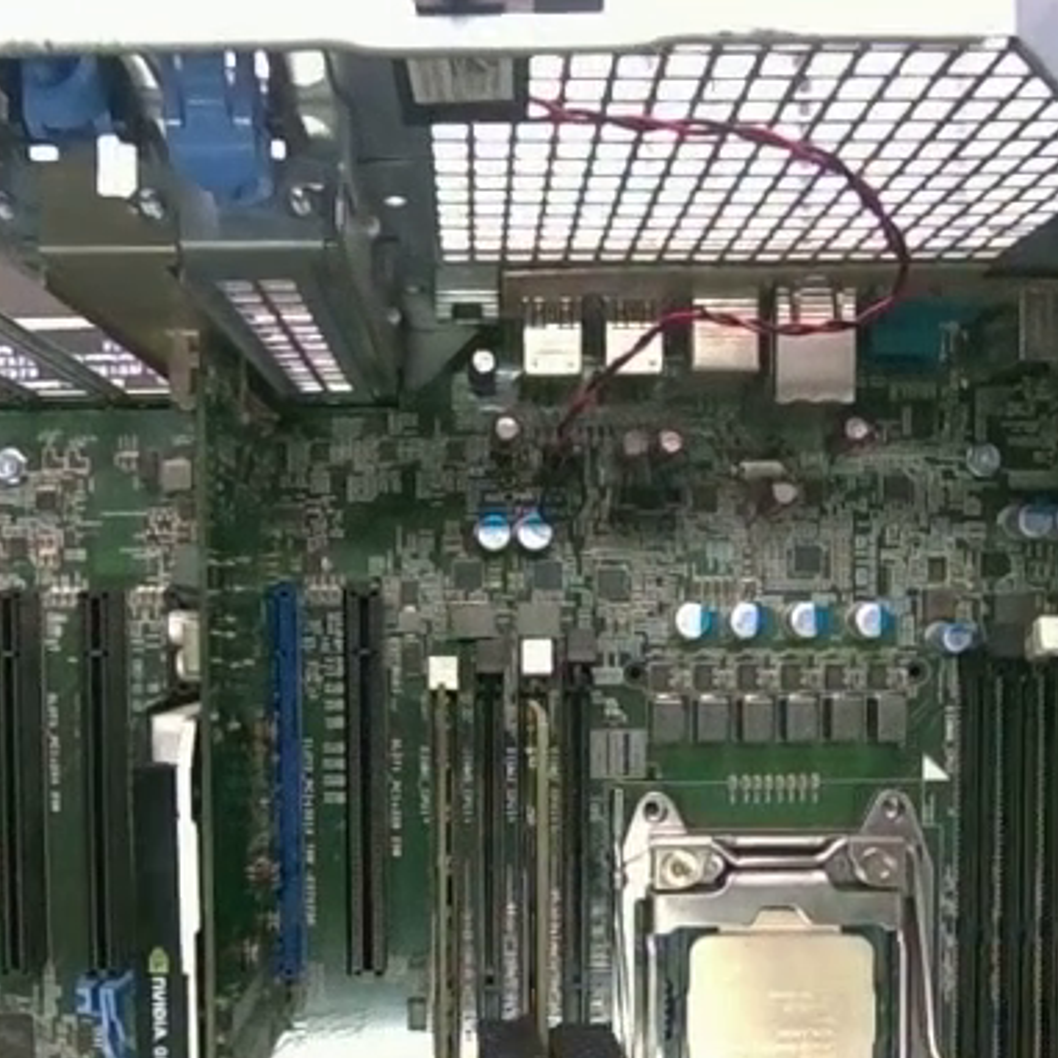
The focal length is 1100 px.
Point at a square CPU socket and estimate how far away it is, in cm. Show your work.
Pixel: (785, 1001)
Endpoints: (688, 1024), (876, 1024)
Apparent size = 876 - 688 = 188 px
Actual size ≈ 4.4 cm
Distance from the camera = focal length * actual size / apparent size = 1100 * 4.4 / 188 = 25.7 cm
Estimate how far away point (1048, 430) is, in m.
0.257
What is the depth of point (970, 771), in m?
0.256
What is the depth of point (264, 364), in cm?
21.2
